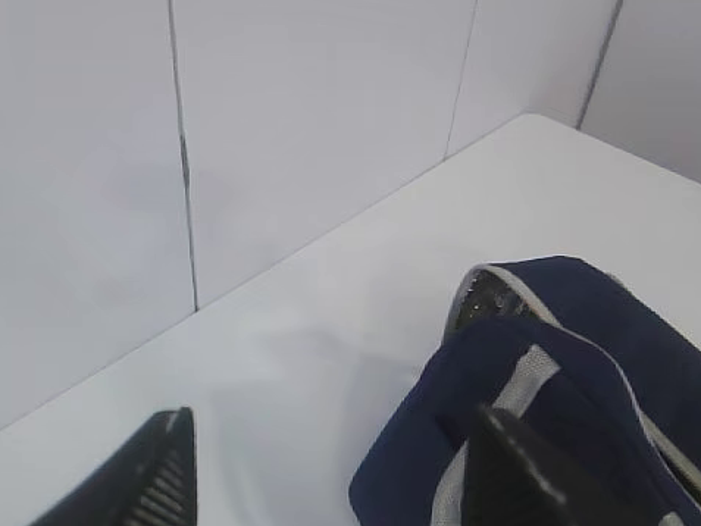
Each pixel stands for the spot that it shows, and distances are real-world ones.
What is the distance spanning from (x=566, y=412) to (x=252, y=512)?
0.886 ft

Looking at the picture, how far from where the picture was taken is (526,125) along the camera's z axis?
0.995 metres

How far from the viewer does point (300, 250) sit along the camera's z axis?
759 mm

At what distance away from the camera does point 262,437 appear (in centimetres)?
58.0

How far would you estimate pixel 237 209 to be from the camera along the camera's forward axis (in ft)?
2.094

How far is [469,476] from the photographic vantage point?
0.116 metres

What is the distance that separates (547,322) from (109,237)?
0.322 metres

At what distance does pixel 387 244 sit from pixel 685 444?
1.424 ft

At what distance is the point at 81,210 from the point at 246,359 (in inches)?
8.12

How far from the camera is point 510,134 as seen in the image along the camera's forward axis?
975 mm

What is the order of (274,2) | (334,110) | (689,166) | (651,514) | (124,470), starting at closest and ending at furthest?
(124,470) → (651,514) → (274,2) → (334,110) → (689,166)

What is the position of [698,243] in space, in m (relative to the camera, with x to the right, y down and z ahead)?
(0.382, -0.022, 0.820)

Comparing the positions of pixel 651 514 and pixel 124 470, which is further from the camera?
pixel 651 514

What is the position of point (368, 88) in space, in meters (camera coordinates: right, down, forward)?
(0.017, -0.166, 0.693)

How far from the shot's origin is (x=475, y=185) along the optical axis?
876mm

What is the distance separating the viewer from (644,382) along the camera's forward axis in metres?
0.408

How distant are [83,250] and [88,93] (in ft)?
0.405

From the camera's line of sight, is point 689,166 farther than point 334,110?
Yes

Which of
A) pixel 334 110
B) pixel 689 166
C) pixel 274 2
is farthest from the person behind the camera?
pixel 689 166

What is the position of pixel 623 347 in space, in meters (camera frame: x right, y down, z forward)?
(0.156, 0.048, 0.423)

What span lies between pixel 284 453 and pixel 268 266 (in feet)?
0.710

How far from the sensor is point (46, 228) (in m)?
0.491

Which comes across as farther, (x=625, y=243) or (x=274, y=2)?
(x=625, y=243)
